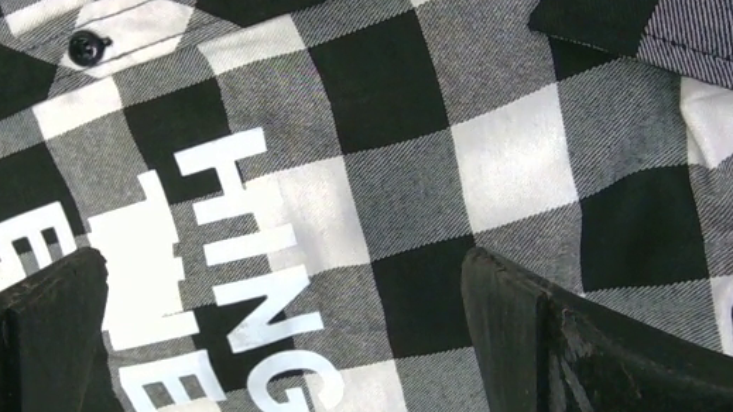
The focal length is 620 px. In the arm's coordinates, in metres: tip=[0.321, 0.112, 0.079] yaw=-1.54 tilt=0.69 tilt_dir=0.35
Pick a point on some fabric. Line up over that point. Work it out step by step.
Fabric: pixel (329, 124)
Spot straight below the gripper: (330, 199)
Error right in the picture ≈ -0.001 m
Error up in the picture ≈ 0.026 m
Picture right, in the arm's axes = (cos(yaw), sin(yaw)) = (cos(-1.54), sin(-1.54)) = (0.031, -1.000)
Picture up, in the arm's axes = (-sin(yaw), cos(yaw)) = (1.000, 0.031)
Move = error right × picture right + error up × picture up = -0.001 × (0.031, -1.000) + 0.026 × (1.000, 0.031) = (0.026, 0.002) m
New position = tip + move = (0.321, 0.112) + (0.026, 0.002) = (0.347, 0.114) m
Length of the move = √(0.026² + 0.002²) = 0.026 m
Lined up before the move (within 0.02 m)? 0.026 ≥ 0.02, so no
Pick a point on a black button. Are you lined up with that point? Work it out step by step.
Black button: pixel (89, 45)
Spot straight below the gripper: (330, 199)
Error right in the picture ≈ -0.087 m
Error up in the picture ≈ 0.051 m
Picture right, in the arm's axes = (cos(yaw), sin(yaw)) = (cos(-1.54), sin(-1.54)) = (0.031, -1.000)
Picture up, in the arm's axes = (-sin(yaw), cos(yaw)) = (1.000, 0.031)
Move = error right × picture right + error up × picture up = -0.087 × (0.031, -1.000) + 0.051 × (1.000, 0.031) = (0.048, 0.089) m
New position = tip + move = (0.321, 0.112) + (0.048, 0.089) = (0.369, 0.201) m
Length of the move = √(0.048² + 0.089²) = 0.101 m
Lined up (within 0.02 m)? 0.101 ≥ 0.02, so no
